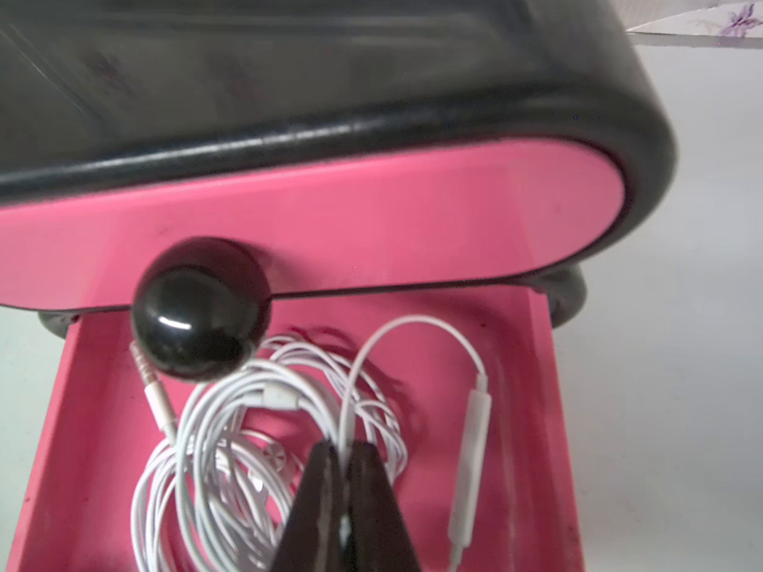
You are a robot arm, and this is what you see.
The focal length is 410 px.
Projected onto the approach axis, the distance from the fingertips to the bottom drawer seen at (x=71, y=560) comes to 0.7 inches.
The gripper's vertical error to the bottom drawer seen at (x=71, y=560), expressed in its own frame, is 2.9 inches down.
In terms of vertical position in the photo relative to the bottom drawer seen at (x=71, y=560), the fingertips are further up.
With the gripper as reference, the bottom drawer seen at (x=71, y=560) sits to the left.
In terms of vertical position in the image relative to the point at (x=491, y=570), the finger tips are further up.
